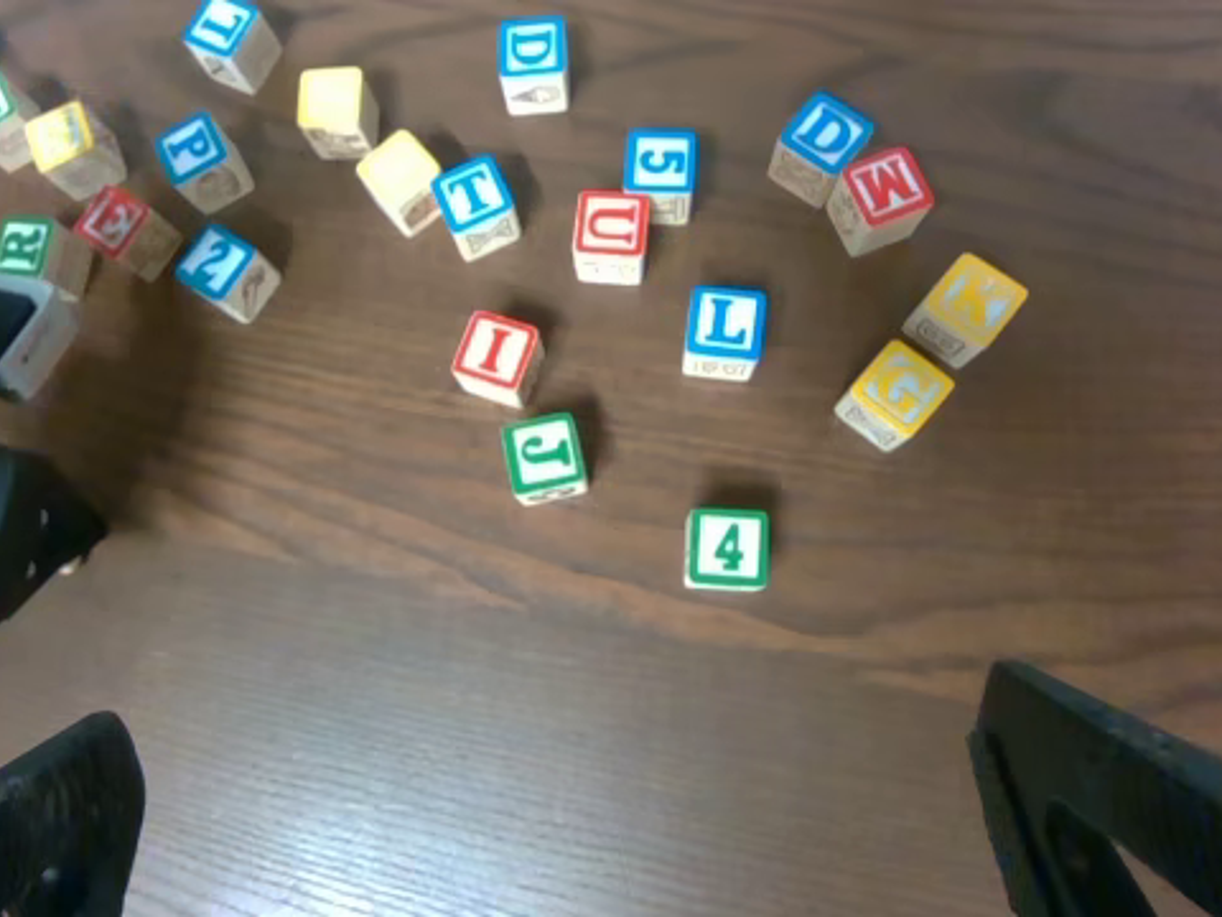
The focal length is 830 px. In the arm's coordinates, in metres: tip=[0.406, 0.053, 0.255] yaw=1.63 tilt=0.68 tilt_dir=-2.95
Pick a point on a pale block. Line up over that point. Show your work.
Pale block: pixel (398, 169)
Where the gripper would land: (597, 691)
Offset right in the picture ≈ -0.085 m
Offset up in the picture ≈ 0.226 m
Picture right, in the arm's axes = (cos(yaw), sin(yaw)) = (cos(1.63), sin(1.63)) = (-0.059, 0.998)
Picture up, in the arm's axes = (-sin(yaw), cos(yaw)) = (-0.998, -0.059)
Move = offset right × picture right + offset up × picture up = -0.085 × (-0.059, 0.998) + 0.226 × (-0.998, -0.059) = (-0.221, -0.098) m
New position = tip + move = (0.406, 0.053) + (-0.221, -0.098) = (0.185, -0.045) m
Distance to move = √((-0.221)² + (-0.098)²) = 0.242 m
Lined up before the move (within 0.02 m)? 0.242 ≥ 0.02, so no
